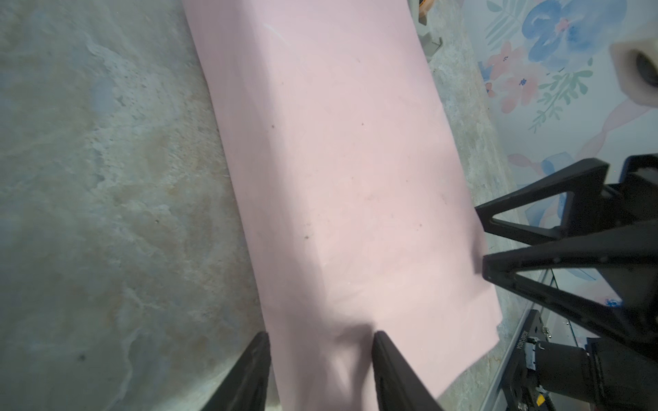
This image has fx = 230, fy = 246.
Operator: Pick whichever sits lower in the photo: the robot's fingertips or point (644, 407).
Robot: In the photo, point (644, 407) appears lower than the robot's fingertips.
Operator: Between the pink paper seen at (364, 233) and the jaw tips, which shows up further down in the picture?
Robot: In the picture, the jaw tips appear further down.
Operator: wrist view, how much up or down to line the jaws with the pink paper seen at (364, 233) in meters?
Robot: Move 0.034 m up.
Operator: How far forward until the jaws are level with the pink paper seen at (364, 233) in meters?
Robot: Around 0.025 m to go.
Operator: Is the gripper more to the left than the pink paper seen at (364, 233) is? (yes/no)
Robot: Yes.
